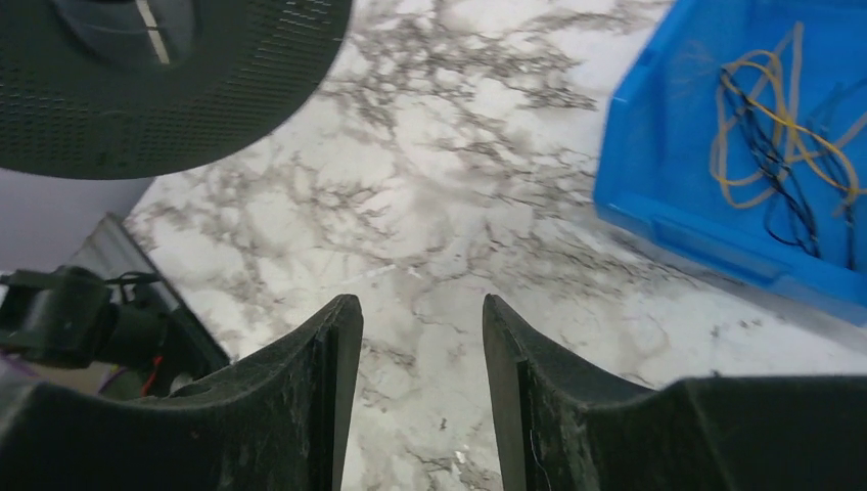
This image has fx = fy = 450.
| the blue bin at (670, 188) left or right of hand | Right. |
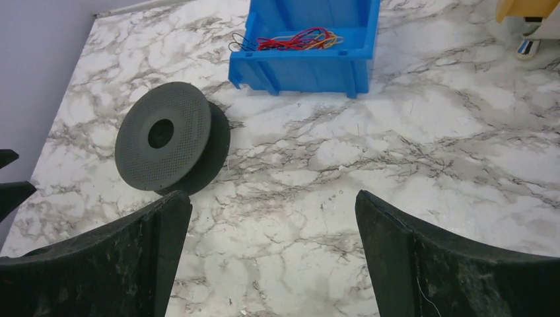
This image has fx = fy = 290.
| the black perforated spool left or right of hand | Left. |
